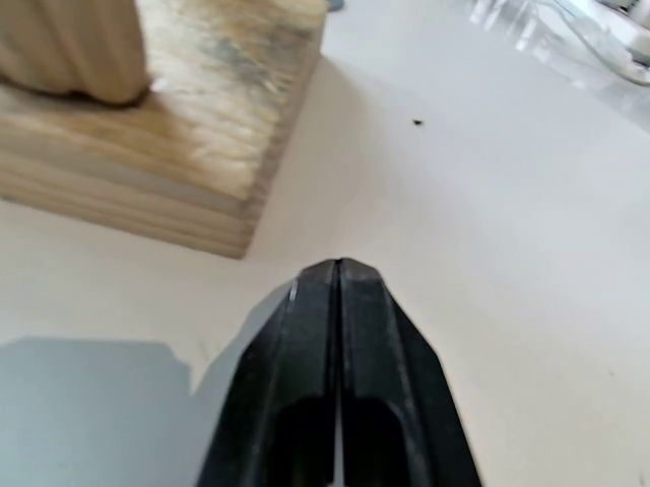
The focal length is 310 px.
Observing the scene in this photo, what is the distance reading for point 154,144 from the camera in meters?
0.078

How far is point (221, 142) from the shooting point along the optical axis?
0.081 m

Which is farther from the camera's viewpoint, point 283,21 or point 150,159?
point 283,21

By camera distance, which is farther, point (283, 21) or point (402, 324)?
point (283, 21)

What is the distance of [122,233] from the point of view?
0.307 ft

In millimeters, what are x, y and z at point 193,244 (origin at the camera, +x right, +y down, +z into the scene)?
(-42, -4, 95)

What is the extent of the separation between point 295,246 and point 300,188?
0.090 feet

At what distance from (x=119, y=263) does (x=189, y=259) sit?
0.72 inches

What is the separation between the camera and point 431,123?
16.5 cm

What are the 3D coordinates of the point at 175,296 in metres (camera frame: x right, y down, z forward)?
(-0.044, 0.011, 0.087)

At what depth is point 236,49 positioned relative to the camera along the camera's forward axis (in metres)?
0.101

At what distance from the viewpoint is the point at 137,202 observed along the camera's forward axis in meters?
0.086

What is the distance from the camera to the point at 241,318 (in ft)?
0.290

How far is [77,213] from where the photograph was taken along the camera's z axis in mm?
91

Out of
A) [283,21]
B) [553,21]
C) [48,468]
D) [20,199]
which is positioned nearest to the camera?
[48,468]

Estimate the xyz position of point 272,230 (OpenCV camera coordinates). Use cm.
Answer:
(-1.9, -0.9, 10.4)

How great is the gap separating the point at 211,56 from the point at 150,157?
0.042m

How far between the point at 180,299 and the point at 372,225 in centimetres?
6.9

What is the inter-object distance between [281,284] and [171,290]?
0.102ft

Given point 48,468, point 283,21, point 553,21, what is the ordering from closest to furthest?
point 48,468 → point 283,21 → point 553,21

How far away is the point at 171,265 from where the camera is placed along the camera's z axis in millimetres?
91

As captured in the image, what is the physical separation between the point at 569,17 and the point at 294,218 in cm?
55.1
